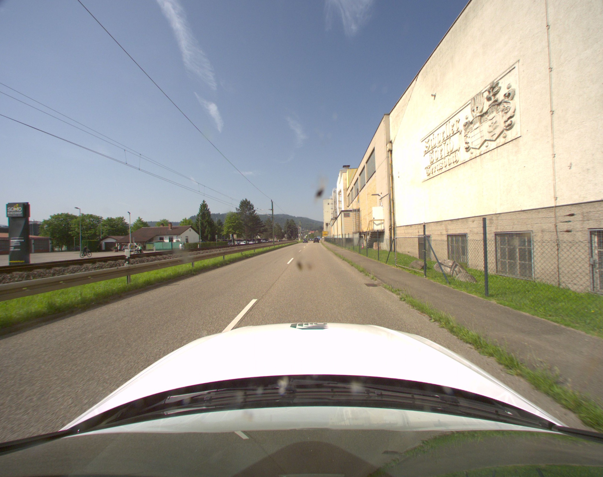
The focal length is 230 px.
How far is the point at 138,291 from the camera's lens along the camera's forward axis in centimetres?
672

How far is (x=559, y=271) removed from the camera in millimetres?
6590

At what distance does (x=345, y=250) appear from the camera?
26.7 m

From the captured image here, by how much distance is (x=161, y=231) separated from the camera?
2216 inches

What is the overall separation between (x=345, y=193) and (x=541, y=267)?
42141mm

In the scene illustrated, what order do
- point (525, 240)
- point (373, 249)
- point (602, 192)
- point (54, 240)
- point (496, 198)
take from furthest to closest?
1. point (54, 240)
2. point (373, 249)
3. point (496, 198)
4. point (525, 240)
5. point (602, 192)

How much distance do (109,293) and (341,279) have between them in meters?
7.09

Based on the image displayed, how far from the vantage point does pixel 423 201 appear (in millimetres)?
13691

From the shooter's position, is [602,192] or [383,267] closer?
[602,192]

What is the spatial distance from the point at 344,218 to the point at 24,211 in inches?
1325

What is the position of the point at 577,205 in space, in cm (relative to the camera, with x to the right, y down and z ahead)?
(736, -84, 610)

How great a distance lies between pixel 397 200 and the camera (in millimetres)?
16994

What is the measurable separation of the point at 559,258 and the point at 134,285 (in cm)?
1269

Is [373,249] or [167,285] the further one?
[373,249]

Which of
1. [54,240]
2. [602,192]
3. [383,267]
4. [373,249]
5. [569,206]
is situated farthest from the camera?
[54,240]

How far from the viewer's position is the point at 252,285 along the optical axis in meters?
7.59

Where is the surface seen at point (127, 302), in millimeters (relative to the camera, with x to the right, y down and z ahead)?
(-4535, 1643, 5747)

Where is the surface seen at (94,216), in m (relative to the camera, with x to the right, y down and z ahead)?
(-72.63, -7.16, 77.56)

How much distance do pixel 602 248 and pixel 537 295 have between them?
366 centimetres

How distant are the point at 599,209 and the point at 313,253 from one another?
18699 millimetres

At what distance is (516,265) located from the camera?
7.96 meters

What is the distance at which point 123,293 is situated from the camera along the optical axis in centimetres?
639
